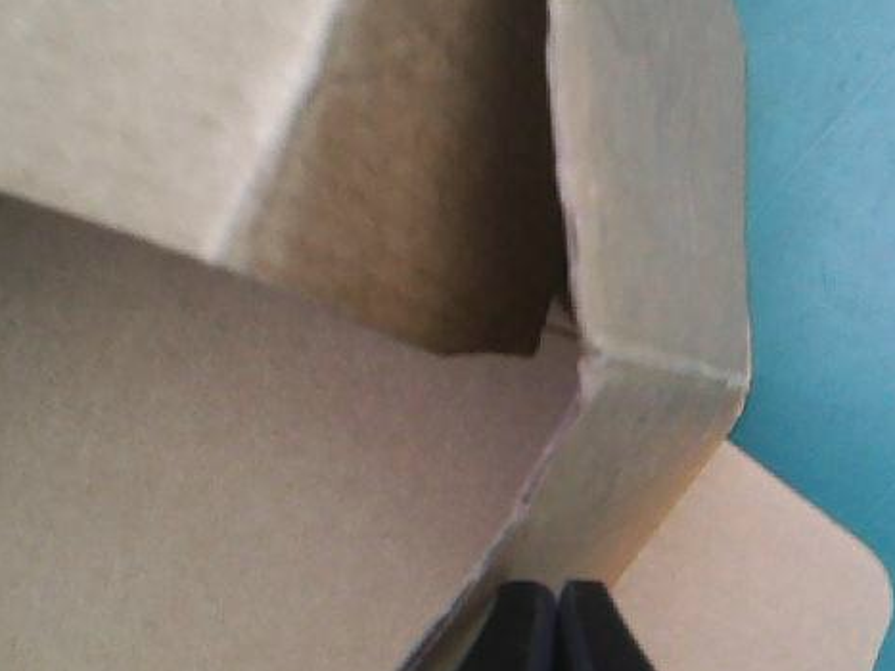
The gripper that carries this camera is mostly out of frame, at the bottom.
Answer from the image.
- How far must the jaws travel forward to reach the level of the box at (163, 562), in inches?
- Around 7.1 inches
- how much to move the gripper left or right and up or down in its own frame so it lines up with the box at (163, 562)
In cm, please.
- Left by 13.2 centimeters and down by 9.4 centimeters
